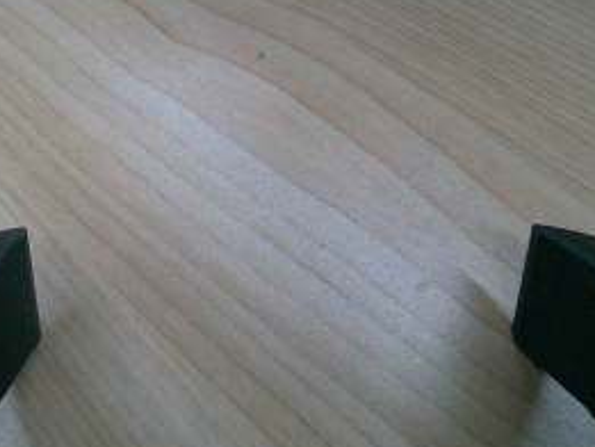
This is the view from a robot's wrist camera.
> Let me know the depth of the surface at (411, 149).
165 mm
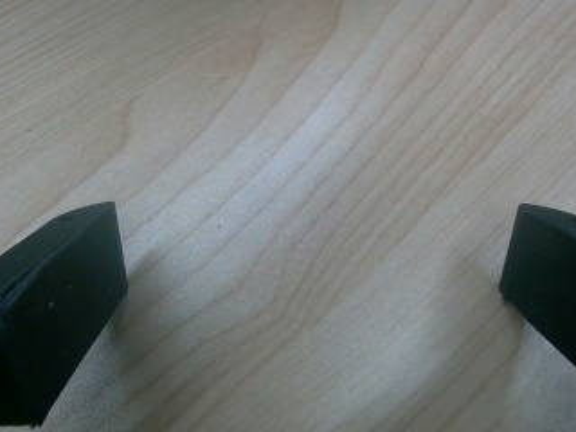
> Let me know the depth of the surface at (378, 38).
173 mm
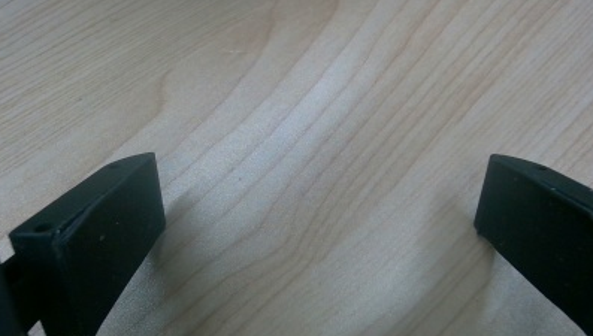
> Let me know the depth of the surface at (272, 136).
143 mm
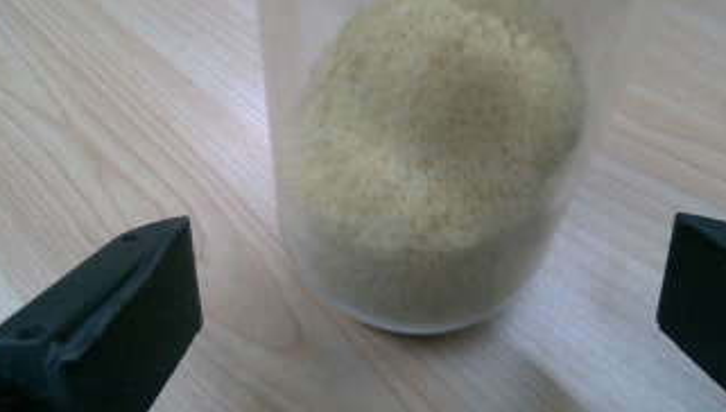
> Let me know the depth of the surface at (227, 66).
208 mm
